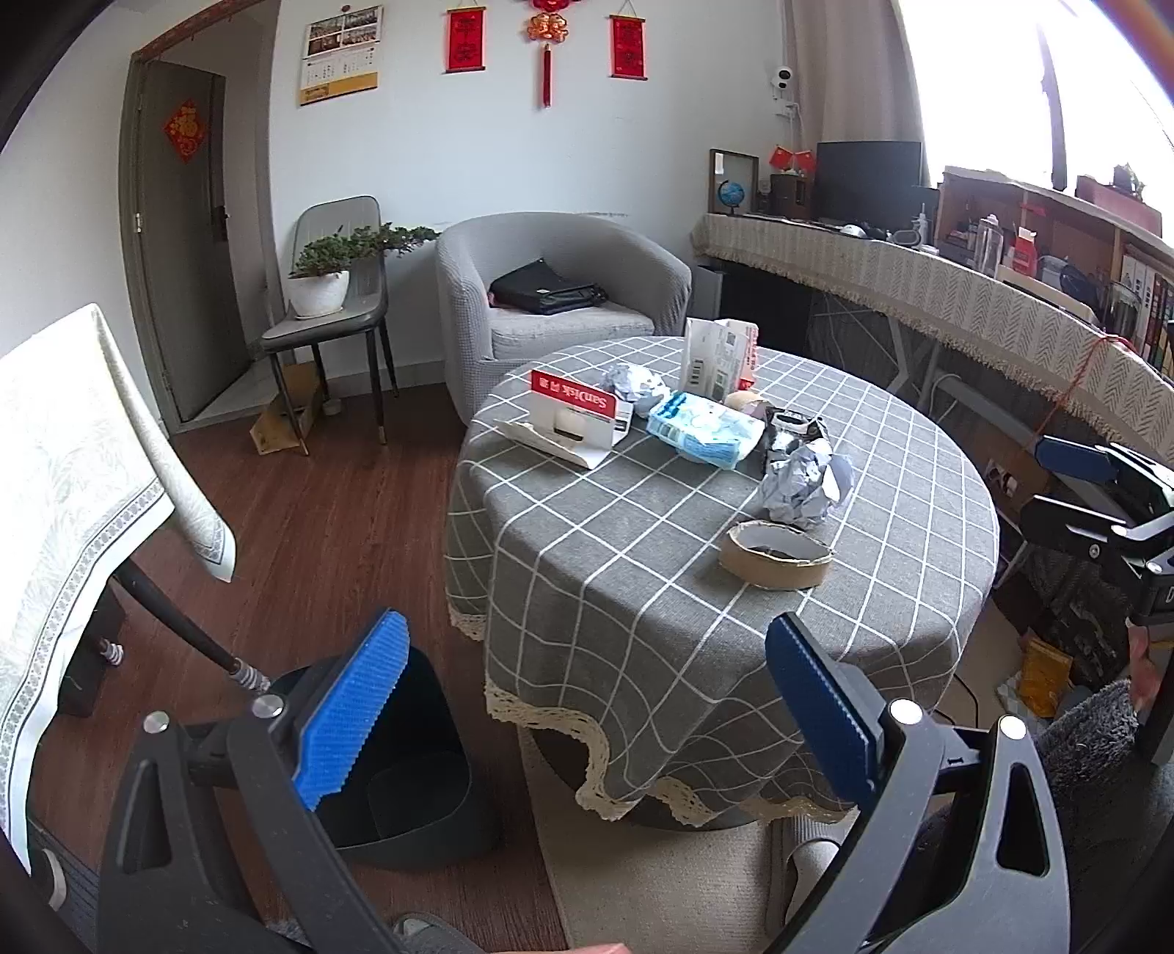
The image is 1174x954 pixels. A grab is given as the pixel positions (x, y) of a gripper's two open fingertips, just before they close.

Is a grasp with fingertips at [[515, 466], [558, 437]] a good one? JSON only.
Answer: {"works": true}

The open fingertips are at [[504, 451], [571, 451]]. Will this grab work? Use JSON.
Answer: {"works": false, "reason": "slips"}

